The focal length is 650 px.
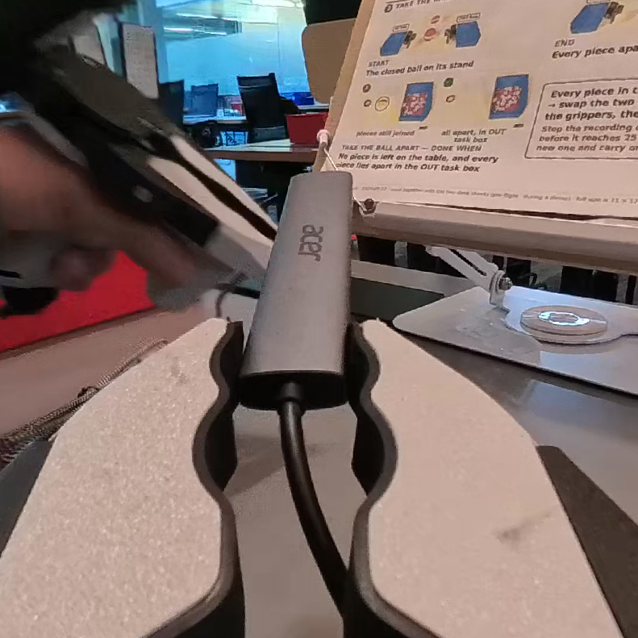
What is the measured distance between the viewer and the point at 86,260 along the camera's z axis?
31.4 centimetres

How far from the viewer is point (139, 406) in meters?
0.10

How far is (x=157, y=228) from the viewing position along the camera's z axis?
11.77 inches

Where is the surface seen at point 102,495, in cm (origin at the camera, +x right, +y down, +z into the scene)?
(-2.9, 2.3, 8.2)

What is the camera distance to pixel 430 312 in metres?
0.55

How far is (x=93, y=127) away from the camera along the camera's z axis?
273 mm

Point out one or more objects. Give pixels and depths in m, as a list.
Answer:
- dark grey hub [299,278]: 0.153 m

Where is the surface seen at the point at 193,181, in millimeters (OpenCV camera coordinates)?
(-59, -62, 305)

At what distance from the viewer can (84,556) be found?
73 millimetres

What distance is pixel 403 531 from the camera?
7.9cm

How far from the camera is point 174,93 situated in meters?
4.03
